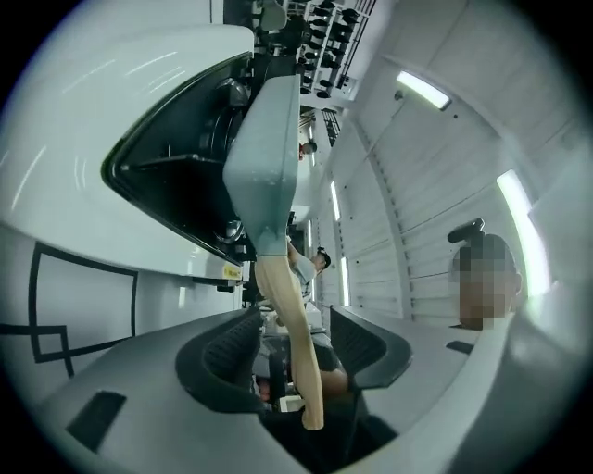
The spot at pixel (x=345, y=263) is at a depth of 297 centimetres.
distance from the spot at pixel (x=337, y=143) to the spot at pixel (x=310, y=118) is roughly 269 centimetres
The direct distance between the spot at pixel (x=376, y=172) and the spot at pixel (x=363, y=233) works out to 132 centimetres.
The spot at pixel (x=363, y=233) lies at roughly 295 centimetres from the camera.
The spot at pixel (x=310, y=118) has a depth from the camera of 482 centimetres.
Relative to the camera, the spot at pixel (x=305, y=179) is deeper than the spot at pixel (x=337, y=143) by 105 centimetres.
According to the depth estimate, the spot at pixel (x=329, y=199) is 450 centimetres from the camera.
